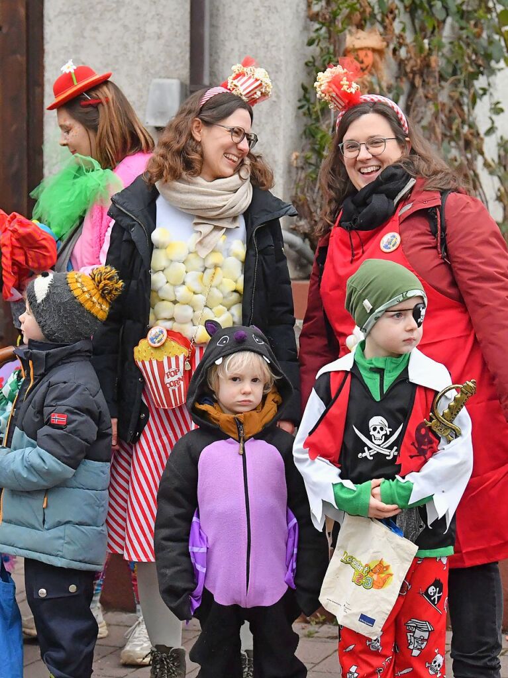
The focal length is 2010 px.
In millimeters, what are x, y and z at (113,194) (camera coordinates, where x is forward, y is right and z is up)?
(7805, -545, 562)

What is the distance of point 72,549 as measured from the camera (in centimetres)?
673

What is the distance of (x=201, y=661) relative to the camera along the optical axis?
6617 mm

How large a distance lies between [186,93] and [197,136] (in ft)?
11.0

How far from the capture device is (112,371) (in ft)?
24.5

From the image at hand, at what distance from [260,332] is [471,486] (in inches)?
37.0

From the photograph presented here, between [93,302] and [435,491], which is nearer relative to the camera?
[435,491]

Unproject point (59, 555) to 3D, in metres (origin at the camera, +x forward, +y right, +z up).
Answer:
(6.70, -0.65, -0.72)

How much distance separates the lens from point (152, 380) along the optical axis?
722 centimetres

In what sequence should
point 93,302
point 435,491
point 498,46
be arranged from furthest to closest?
1. point 498,46
2. point 93,302
3. point 435,491

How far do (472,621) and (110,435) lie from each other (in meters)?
1.46

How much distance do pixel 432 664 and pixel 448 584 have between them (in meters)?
0.44

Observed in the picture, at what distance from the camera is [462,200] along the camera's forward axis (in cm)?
662

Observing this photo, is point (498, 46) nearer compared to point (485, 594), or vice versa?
point (485, 594)

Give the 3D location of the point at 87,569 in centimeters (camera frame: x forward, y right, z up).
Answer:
(681, -57, -78)

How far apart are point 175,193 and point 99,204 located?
29.0 inches

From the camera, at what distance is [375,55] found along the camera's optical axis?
1106cm

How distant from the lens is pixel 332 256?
7117 mm

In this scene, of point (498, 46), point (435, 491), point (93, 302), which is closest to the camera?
point (435, 491)

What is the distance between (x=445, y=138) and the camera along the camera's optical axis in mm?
12070

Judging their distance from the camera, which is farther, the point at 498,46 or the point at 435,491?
the point at 498,46

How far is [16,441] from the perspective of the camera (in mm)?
6879

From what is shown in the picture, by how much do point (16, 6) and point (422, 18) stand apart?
2314 millimetres
